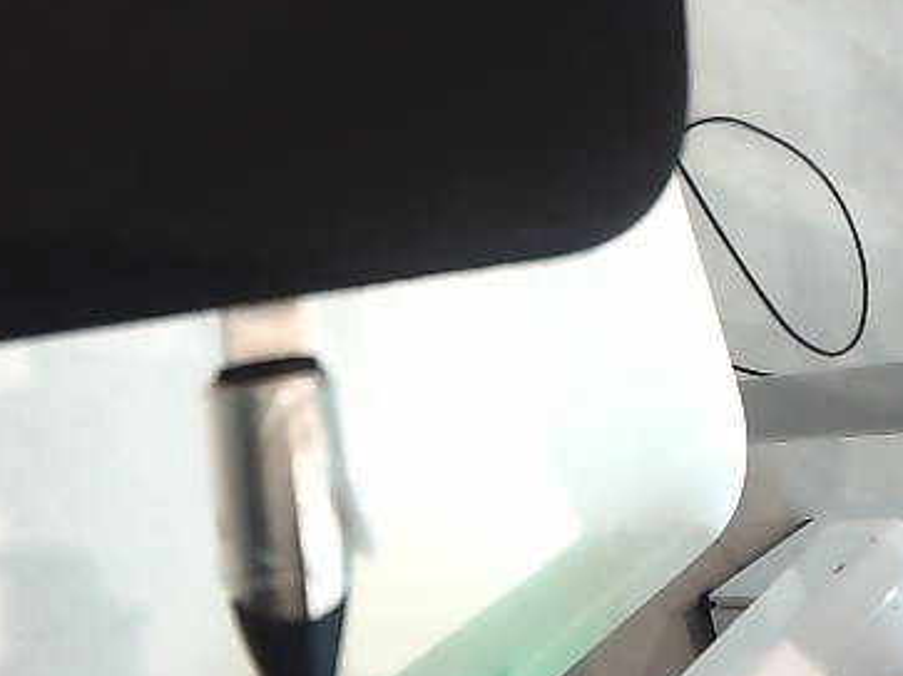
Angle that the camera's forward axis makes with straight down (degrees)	45 deg
